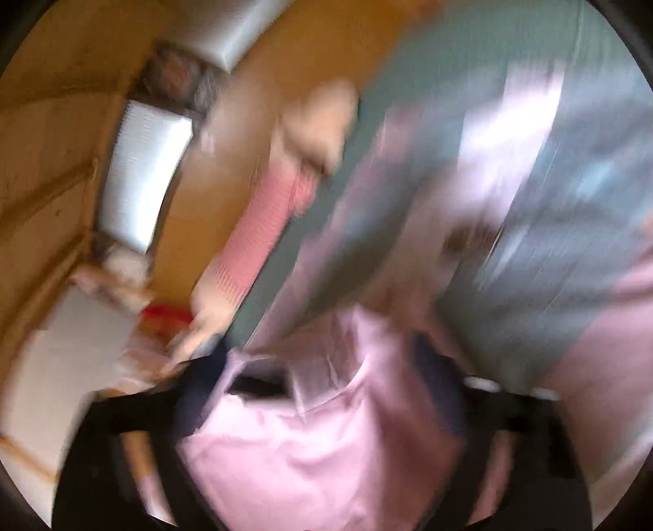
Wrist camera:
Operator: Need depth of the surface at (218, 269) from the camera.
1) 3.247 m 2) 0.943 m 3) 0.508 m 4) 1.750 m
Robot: 2)
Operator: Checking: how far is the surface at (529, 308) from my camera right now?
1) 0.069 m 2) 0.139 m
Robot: 2)
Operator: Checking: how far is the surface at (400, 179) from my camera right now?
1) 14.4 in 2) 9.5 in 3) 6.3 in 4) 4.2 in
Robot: 1)
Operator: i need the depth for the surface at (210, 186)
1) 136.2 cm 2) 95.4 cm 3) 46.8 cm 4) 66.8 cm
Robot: 2)
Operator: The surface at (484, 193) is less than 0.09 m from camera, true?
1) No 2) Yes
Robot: 1)
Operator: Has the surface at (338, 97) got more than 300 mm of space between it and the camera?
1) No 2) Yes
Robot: 2)
